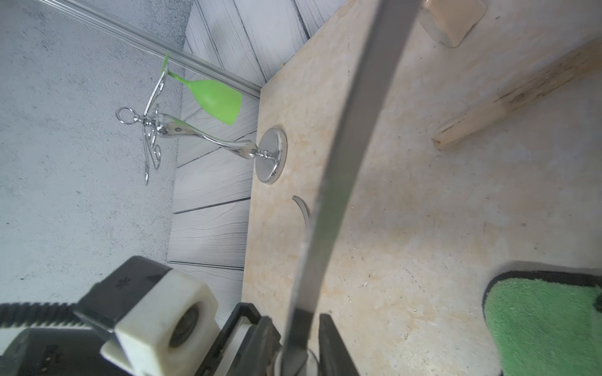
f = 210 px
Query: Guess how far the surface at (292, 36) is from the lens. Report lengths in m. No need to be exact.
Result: 0.53 metres
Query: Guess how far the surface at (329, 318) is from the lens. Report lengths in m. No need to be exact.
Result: 0.08 metres
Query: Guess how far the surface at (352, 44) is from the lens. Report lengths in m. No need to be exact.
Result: 0.39 metres
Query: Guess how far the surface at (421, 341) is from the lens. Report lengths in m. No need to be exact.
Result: 0.25 metres
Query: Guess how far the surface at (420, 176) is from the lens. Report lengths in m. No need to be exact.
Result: 0.27 metres
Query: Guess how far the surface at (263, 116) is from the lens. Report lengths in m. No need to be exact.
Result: 0.68 metres
